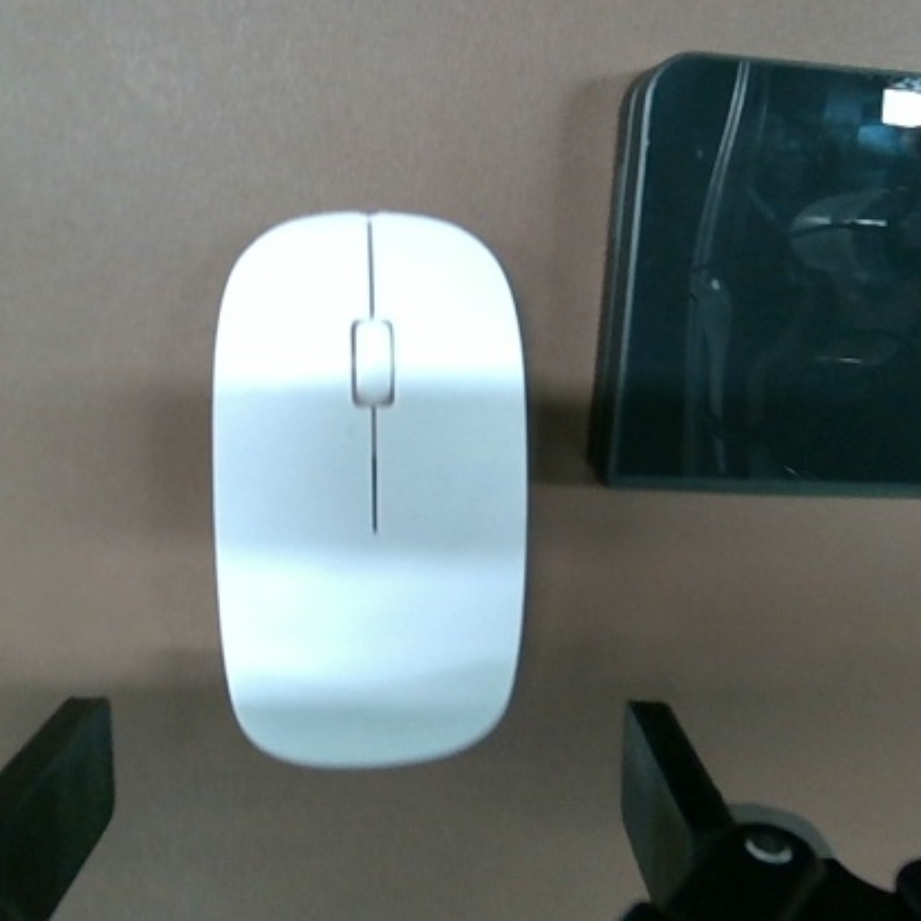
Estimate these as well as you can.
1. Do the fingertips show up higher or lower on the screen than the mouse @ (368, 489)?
In the camera image, the fingertips appear lower than the mouse @ (368, 489).
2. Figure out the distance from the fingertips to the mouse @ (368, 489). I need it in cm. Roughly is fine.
Measured at the fingertips, my distance to the mouse @ (368, 489) is 5cm.
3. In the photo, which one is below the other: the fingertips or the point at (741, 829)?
The point at (741, 829) appears below the fingertips in the photo.
